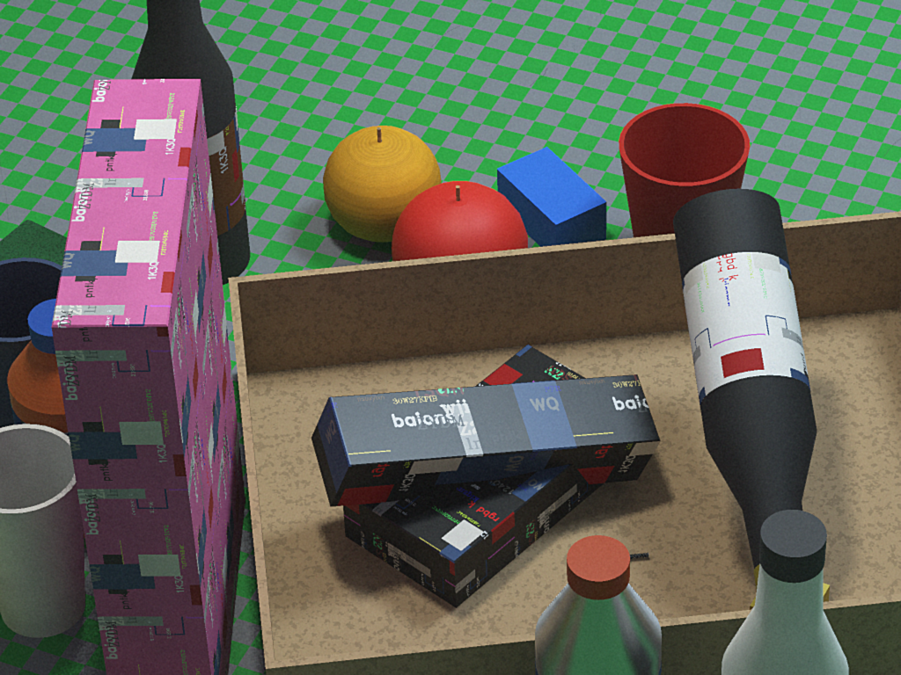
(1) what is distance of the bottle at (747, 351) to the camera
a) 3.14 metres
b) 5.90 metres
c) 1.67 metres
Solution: c) 1.67 metres
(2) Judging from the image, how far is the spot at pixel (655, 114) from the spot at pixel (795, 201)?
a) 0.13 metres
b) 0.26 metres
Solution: a) 0.13 metres
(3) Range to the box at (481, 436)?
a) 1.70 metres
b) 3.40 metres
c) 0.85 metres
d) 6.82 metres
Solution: a) 1.70 metres
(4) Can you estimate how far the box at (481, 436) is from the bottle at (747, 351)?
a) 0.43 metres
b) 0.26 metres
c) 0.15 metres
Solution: c) 0.15 metres
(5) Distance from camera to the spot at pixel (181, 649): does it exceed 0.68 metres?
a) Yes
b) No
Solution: a) Yes
